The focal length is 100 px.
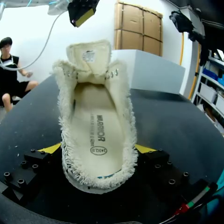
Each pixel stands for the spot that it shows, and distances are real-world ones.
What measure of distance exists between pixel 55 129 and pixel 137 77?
12.06 inches

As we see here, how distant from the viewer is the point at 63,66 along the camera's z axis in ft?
0.347

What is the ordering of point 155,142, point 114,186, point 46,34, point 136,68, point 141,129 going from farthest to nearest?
point 46,34
point 136,68
point 141,129
point 155,142
point 114,186

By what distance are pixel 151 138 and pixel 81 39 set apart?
1.529 metres

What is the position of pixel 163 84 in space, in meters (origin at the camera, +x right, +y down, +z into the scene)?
(0.221, -0.113, 0.371)

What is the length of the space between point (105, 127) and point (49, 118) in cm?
11.2

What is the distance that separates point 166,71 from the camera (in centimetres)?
33.8

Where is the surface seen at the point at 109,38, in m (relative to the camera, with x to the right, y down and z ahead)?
(0.006, -1.092, 1.170)

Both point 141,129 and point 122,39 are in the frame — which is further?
point 122,39

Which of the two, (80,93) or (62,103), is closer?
(62,103)

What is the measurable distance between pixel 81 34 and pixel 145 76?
4.426 ft

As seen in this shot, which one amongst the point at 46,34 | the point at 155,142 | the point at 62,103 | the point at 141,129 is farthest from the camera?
the point at 46,34

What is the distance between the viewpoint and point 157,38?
1144 mm

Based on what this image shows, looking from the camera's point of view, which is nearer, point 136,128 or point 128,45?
point 136,128

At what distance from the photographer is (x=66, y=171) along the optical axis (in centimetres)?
6.8

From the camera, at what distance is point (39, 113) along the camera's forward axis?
0.164m

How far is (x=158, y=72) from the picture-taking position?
0.337 meters

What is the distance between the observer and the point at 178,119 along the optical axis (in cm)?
21.9

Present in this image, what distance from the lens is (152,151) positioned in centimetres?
8.3

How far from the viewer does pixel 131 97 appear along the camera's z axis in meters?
0.286

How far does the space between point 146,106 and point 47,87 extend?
322mm

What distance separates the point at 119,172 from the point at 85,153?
0.040 m

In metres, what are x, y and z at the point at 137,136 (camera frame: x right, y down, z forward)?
(0.043, 0.039, 0.156)
